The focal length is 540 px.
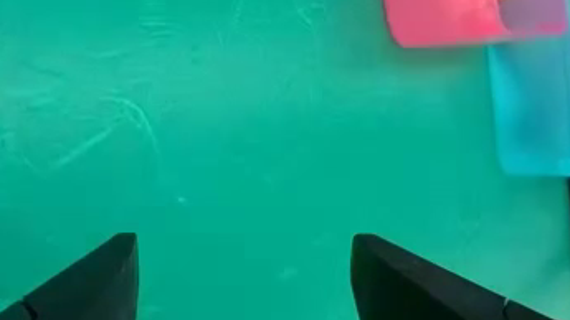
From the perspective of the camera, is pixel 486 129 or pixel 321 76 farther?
pixel 486 129

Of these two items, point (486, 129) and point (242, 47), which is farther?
point (486, 129)

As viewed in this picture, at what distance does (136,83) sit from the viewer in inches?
7.70

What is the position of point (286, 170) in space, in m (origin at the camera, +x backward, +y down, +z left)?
(-0.265, 0.005, 0.000)

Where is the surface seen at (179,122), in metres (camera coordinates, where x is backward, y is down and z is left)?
(-0.211, -0.015, 0.043)

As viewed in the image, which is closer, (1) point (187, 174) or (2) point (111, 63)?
(2) point (111, 63)

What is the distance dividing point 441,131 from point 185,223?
264mm

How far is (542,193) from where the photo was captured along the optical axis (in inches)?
24.34

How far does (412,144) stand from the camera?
1.243 ft

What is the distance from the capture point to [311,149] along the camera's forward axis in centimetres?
28.3

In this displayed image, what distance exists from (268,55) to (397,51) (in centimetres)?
13.9

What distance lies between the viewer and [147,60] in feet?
0.659

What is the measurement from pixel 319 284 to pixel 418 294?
200 millimetres

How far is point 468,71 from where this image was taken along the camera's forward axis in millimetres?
472

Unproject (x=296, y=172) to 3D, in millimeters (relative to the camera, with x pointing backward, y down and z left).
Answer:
(-271, 6, -4)

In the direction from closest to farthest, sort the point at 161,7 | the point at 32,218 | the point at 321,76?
the point at 32,218 < the point at 161,7 < the point at 321,76

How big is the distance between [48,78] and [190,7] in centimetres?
7.7

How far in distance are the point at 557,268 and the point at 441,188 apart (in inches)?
12.34

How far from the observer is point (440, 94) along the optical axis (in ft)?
1.395

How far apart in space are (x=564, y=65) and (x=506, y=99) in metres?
0.051

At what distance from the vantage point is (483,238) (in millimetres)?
470

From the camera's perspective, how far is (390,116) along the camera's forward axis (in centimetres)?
35.6

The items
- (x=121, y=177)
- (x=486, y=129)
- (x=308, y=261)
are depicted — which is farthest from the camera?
(x=486, y=129)
